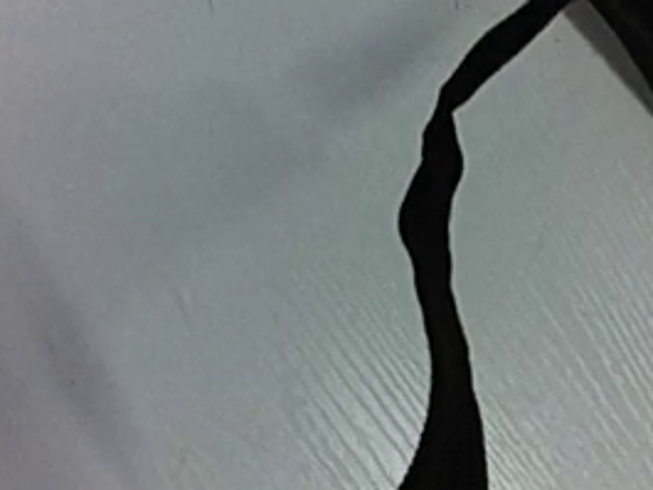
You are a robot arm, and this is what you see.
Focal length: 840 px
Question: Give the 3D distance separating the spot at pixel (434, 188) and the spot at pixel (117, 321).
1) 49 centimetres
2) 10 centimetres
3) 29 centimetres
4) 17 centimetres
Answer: 2

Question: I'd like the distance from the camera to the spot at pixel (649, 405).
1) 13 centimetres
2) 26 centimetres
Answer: 2

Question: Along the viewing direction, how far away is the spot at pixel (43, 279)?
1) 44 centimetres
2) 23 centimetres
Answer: 2

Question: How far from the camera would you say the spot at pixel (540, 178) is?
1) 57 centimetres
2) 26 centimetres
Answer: 2

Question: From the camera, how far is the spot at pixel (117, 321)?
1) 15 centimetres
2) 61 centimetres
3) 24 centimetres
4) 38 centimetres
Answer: 3

